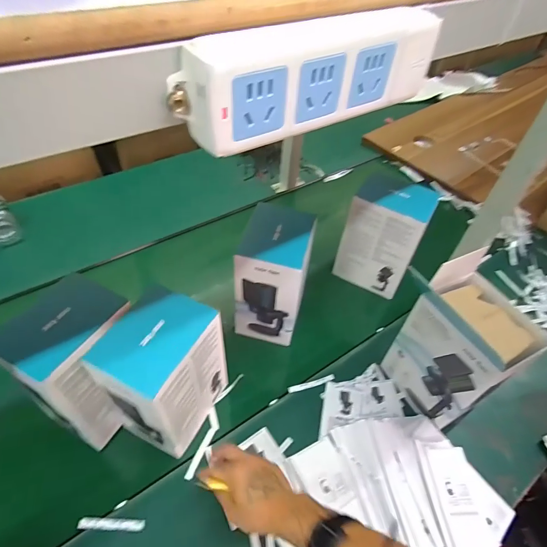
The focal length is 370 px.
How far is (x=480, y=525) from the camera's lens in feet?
1.802

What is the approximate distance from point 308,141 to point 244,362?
739 mm

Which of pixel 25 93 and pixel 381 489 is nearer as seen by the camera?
pixel 25 93

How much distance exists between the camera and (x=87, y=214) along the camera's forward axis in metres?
1.158

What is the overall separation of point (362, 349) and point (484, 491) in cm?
28.9

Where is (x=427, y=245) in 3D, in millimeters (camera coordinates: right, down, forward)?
(523, -96, 1250)

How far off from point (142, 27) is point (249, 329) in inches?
24.58

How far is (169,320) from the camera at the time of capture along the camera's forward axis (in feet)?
1.667

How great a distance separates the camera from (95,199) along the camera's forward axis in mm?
1171

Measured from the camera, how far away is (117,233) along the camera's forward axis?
120.1 centimetres

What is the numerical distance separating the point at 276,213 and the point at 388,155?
732 mm

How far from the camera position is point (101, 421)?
56.4cm

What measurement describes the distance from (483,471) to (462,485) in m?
0.099

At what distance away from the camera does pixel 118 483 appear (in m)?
0.649

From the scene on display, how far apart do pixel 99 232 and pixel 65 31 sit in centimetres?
113.1

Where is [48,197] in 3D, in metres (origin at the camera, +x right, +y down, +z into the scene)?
(-0.663, -0.225, 1.082)

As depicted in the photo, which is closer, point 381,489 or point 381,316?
point 381,489

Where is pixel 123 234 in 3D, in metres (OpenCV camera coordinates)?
(-0.494, -0.127, 1.208)

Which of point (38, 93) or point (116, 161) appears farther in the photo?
point (116, 161)

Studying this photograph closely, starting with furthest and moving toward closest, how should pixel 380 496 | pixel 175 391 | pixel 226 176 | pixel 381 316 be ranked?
1. pixel 226 176
2. pixel 381 316
3. pixel 380 496
4. pixel 175 391

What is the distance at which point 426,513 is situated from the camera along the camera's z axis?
0.535 meters

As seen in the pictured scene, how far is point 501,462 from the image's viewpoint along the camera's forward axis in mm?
640

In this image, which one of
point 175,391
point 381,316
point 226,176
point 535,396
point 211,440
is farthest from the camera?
point 226,176
